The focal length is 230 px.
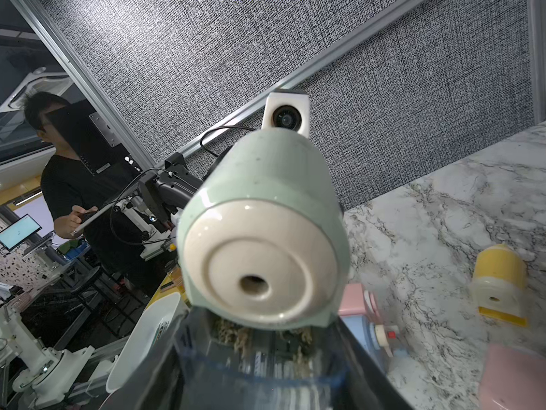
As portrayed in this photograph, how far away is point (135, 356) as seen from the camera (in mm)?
637

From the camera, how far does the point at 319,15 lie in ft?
1.861

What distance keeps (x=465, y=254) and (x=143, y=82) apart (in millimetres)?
850

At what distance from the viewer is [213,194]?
0.208 ft

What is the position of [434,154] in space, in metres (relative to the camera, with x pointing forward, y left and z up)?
(0.712, -0.478, 0.140)

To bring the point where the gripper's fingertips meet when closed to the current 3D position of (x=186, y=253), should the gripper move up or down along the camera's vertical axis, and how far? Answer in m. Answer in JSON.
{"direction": "up", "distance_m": 0.035}

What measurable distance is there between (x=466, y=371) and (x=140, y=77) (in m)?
0.884

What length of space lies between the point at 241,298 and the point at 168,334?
0.101ft

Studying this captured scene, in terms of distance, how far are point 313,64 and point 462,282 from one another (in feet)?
1.773

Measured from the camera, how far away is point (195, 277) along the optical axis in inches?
2.85

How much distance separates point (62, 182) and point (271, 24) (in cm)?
97.7

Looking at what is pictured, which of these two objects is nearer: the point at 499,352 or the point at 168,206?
the point at 499,352

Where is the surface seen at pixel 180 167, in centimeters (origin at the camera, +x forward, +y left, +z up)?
(41.3, 17.3, 6.5)

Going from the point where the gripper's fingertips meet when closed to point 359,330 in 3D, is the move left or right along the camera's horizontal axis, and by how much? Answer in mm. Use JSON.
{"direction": "right", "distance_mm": 130}

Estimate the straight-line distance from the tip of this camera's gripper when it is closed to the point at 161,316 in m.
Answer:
0.789

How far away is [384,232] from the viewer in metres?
0.587

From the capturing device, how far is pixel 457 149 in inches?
27.77

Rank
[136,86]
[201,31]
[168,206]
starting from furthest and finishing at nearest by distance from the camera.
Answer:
1. [136,86]
2. [201,31]
3. [168,206]

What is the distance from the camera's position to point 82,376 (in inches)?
29.10

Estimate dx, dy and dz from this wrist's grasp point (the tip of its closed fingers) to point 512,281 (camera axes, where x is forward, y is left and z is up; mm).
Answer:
(216, -305, -41)

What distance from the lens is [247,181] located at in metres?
0.062

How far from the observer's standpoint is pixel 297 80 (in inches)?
24.15

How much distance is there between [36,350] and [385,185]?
1214 millimetres

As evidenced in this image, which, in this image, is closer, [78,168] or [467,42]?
[467,42]

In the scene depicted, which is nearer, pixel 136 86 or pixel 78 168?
pixel 136 86

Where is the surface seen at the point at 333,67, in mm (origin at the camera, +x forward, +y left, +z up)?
(617, -158, 343)

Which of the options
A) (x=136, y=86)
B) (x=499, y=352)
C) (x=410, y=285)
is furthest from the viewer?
(x=136, y=86)
